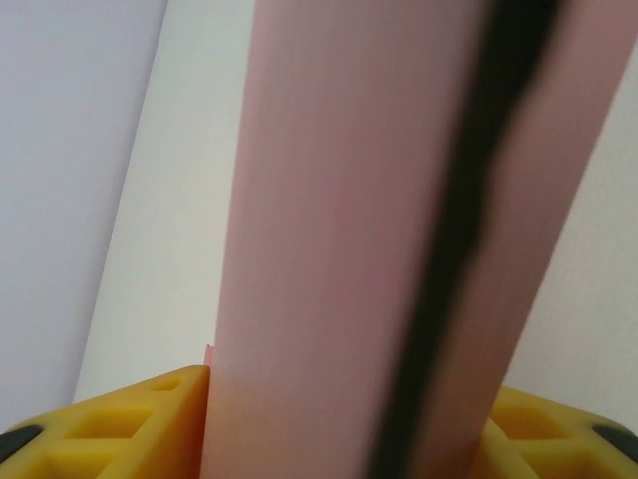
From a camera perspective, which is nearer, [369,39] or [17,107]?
[369,39]

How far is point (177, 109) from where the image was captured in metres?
0.449

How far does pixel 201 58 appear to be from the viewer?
0.427 m

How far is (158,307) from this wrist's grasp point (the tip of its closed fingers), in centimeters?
34.3

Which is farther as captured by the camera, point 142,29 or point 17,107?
point 142,29

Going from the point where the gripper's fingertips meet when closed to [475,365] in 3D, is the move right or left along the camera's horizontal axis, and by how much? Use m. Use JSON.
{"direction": "right", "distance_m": 0.021}

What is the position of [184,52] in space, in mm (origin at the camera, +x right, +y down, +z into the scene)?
(-157, -223, 464)

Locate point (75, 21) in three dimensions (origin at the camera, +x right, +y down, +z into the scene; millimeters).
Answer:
(-291, -263, 468)

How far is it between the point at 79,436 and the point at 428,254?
2.39 inches

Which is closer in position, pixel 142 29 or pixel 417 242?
pixel 417 242

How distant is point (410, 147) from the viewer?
48mm

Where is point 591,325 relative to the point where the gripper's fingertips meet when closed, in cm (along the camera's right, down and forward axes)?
(10.0, -0.3, 4.9)

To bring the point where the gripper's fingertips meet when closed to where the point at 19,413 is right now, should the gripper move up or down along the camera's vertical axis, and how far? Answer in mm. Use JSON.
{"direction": "down", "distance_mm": 195}

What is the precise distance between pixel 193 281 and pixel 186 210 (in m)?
0.078

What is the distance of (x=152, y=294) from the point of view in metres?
0.408

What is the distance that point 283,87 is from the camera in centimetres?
5.4

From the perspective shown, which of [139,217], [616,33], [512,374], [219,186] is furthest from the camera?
[139,217]

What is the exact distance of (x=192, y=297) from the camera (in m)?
0.349

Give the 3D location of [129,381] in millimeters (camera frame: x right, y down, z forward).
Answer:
(-198, 151, 411)

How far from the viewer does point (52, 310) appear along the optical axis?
0.513 m

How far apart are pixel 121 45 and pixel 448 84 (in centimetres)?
58.2

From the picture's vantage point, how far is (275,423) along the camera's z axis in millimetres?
62

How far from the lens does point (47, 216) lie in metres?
0.489

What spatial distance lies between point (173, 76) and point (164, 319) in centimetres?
29.6

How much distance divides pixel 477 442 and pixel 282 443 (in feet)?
0.099

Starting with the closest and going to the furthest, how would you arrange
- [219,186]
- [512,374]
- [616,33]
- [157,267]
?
[616,33], [512,374], [219,186], [157,267]
